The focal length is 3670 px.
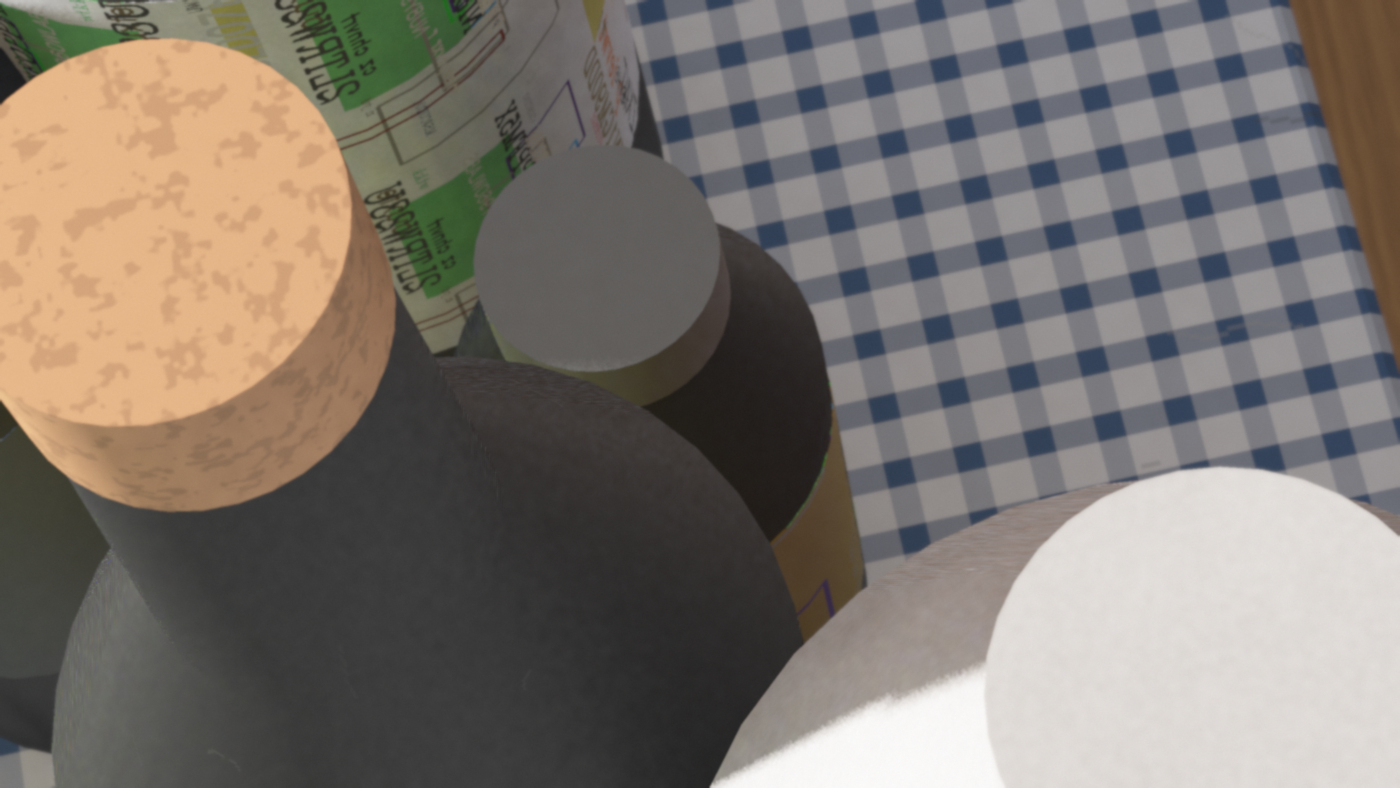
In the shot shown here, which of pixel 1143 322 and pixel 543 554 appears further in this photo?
pixel 1143 322

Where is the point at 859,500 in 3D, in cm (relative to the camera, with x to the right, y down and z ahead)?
(2.5, 1.6, 56.6)

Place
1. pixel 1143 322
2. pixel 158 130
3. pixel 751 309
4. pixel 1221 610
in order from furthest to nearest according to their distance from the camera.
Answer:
pixel 1143 322
pixel 751 309
pixel 158 130
pixel 1221 610

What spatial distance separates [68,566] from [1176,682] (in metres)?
0.29

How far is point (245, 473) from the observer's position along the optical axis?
0.866 feet

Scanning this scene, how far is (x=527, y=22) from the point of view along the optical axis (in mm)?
483

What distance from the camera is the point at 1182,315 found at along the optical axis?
572mm

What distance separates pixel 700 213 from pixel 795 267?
5.50 inches

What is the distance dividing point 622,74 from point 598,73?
16 millimetres

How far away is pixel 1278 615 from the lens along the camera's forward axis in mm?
228

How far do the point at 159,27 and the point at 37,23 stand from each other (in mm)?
17

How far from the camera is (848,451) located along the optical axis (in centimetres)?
56.9

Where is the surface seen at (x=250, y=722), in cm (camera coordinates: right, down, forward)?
(-3.9, 2.8, 31.4)

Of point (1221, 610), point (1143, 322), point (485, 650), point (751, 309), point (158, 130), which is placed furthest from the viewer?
point (1143, 322)

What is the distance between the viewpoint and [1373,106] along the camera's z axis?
1489 millimetres

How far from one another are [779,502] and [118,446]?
224 millimetres

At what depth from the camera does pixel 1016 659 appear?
0.23 m

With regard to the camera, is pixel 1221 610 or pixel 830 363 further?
pixel 830 363

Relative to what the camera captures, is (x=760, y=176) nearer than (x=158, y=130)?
No

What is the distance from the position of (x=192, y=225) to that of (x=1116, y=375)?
0.33 m

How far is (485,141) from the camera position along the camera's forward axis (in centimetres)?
49.4

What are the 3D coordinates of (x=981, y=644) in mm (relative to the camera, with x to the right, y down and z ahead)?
(21, 19, 271)

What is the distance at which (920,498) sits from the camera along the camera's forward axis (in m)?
0.56
